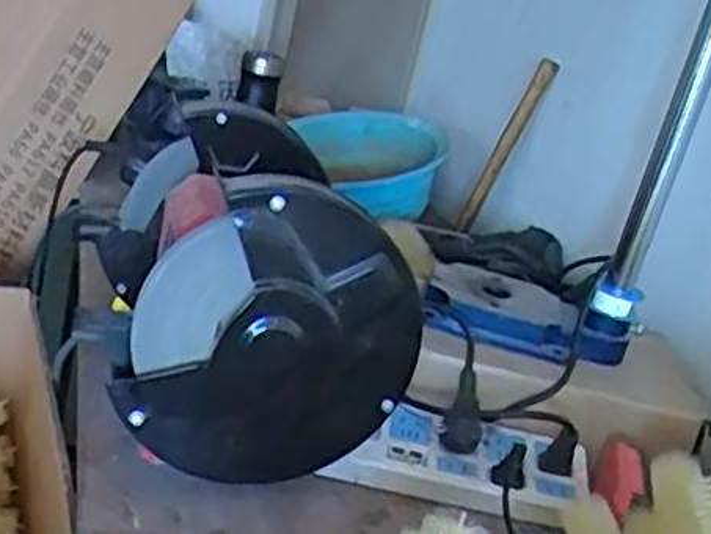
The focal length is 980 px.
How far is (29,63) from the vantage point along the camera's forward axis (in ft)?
4.507

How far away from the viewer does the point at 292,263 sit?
684mm

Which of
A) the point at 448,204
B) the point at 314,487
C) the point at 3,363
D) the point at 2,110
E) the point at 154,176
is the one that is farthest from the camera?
the point at 448,204

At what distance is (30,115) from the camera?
54.47 inches

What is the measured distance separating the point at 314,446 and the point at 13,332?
515 mm

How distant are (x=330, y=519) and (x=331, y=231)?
8.91 inches

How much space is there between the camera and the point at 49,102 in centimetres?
137.6

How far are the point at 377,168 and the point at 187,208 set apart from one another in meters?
0.907

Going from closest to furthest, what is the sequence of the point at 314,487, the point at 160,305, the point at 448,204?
the point at 160,305
the point at 314,487
the point at 448,204

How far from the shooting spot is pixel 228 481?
2.372 ft

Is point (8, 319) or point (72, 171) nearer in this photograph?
point (8, 319)

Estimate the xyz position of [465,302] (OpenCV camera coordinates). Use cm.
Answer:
(10.5, 3.4, 93.0)

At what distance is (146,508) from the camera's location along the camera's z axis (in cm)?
70.8

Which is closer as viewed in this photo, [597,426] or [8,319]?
[597,426]

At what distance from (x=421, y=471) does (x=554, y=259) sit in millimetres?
550

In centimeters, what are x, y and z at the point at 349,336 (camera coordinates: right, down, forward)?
(-0.5, 5.1, 71.3)

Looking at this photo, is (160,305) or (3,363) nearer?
(160,305)

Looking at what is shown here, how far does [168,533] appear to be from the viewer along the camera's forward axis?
68.6cm

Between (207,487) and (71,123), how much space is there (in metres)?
0.818

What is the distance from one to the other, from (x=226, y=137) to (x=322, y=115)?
3.187 feet

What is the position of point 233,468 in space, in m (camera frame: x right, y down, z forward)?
(-0.090, 0.149, 0.721)

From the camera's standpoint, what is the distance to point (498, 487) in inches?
30.90

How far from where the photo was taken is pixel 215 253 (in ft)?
2.283
